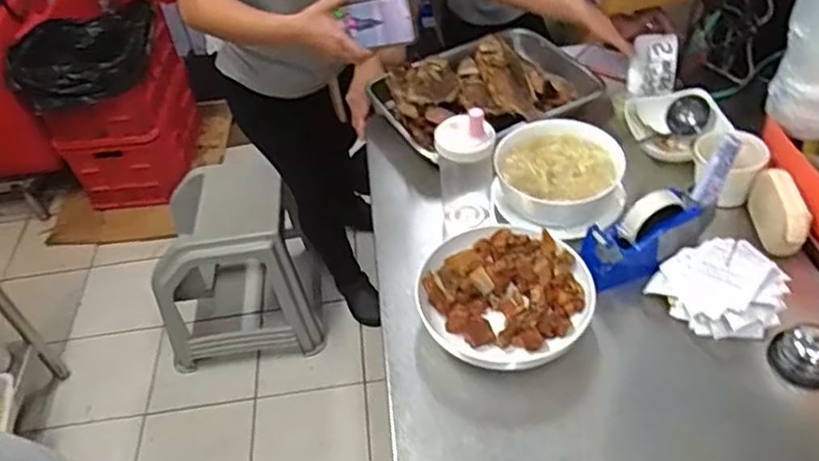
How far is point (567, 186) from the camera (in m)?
0.946
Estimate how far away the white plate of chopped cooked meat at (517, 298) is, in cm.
85.1
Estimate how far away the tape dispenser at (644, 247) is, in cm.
87.5
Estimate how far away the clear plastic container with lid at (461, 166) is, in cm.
95.1
